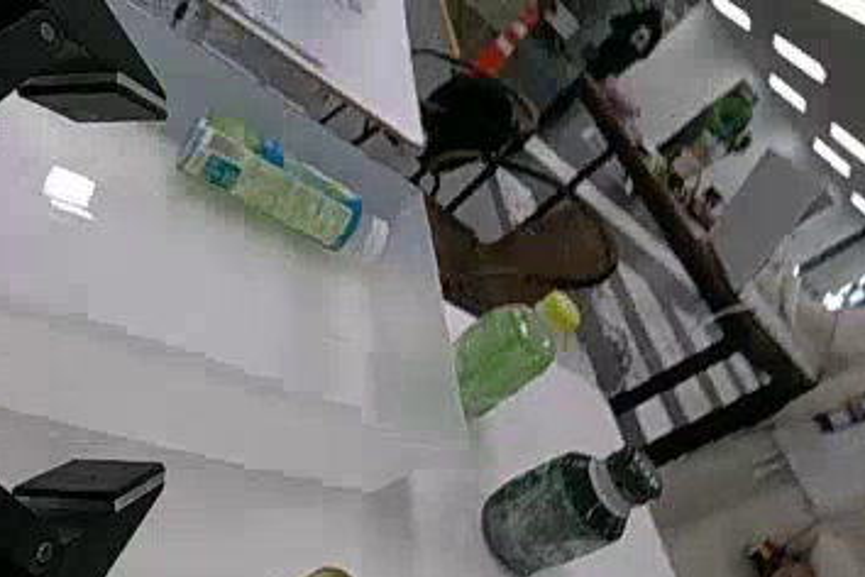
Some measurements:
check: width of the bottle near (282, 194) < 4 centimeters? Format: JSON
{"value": false}
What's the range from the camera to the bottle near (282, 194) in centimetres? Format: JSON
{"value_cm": 41.9}
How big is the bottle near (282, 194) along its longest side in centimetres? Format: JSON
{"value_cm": 15.0}
